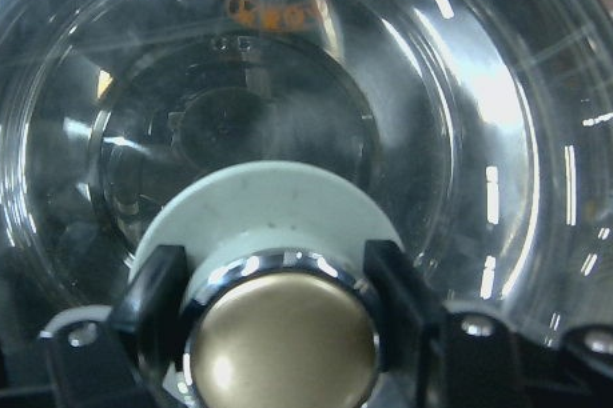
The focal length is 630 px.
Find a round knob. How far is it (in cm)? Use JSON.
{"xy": [283, 350], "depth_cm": 12.4}
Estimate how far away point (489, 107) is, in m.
0.20
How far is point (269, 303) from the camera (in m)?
0.12
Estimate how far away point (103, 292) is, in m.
0.22
